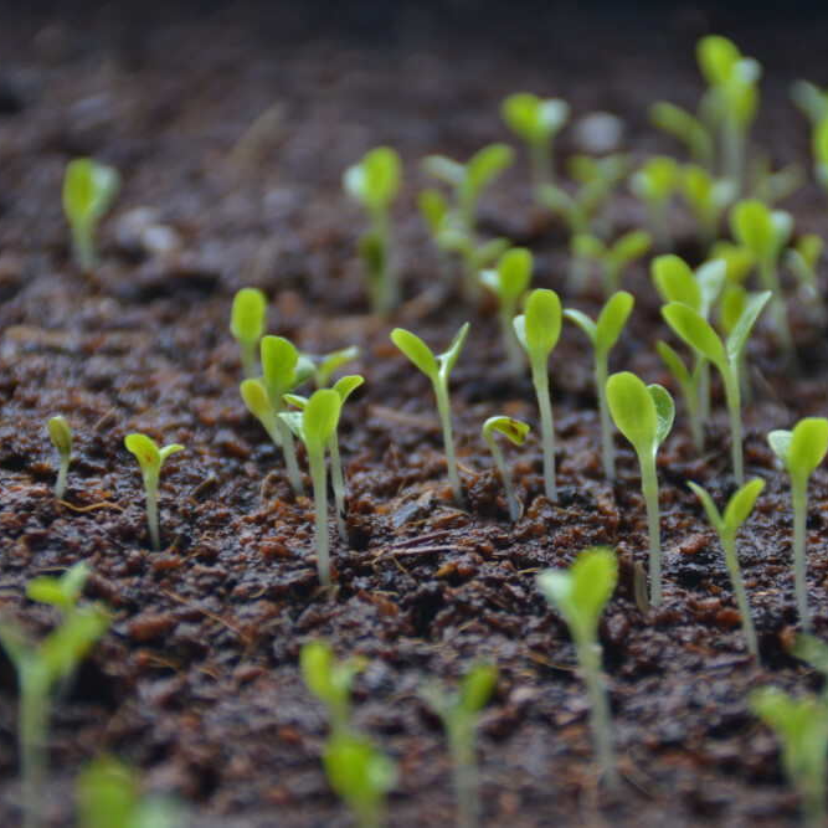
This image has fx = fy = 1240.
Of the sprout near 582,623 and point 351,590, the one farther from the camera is point 351,590.
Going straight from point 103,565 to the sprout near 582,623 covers 89 mm.
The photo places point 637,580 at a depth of 221 mm.
